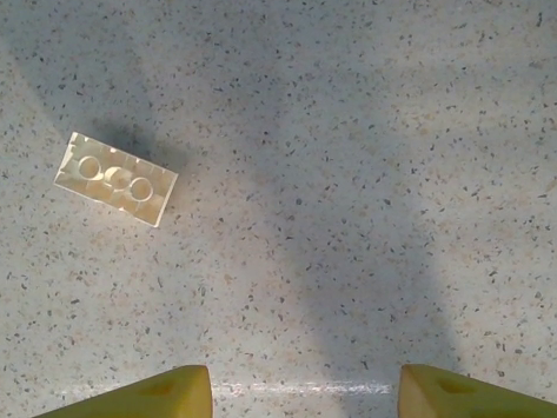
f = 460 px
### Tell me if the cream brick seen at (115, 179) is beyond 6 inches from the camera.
Yes

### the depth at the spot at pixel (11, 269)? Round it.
Approximately 11 inches

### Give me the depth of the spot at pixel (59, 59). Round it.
Approximately 11 inches

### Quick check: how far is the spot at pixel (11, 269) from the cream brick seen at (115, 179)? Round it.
Approximately 4 inches

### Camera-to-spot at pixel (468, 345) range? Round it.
Approximately 10 inches

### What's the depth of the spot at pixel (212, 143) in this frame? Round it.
Approximately 11 inches

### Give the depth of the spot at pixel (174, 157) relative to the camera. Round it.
Approximately 11 inches

